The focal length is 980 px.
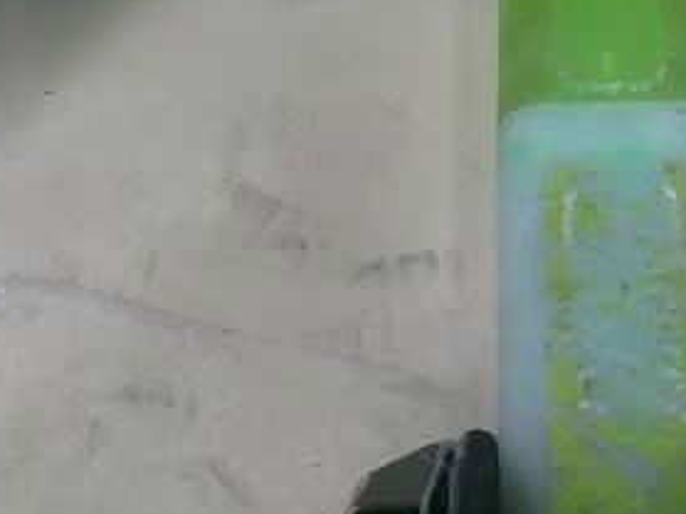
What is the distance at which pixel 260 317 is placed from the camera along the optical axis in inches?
4.47

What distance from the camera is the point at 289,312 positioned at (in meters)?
0.113

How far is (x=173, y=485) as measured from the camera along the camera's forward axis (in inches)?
4.12

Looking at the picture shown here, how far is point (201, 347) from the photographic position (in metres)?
0.113

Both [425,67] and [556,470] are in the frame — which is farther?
[425,67]

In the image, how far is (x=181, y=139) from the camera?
0.127 m

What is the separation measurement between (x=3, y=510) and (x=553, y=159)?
0.069m

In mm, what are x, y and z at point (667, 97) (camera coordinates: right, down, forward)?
(36, -18, 106)

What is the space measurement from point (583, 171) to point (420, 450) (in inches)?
1.45

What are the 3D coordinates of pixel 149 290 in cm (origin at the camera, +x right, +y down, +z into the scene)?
(-2.2, 0.4, 11.7)

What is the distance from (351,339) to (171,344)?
0.020m

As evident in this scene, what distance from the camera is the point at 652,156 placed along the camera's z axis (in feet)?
0.339

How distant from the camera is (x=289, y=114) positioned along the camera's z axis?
12.7 centimetres

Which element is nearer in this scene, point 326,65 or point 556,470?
point 556,470

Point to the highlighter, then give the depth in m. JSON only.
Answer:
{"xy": [625, 418], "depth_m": 0.089}

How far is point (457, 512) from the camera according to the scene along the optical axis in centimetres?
7.7
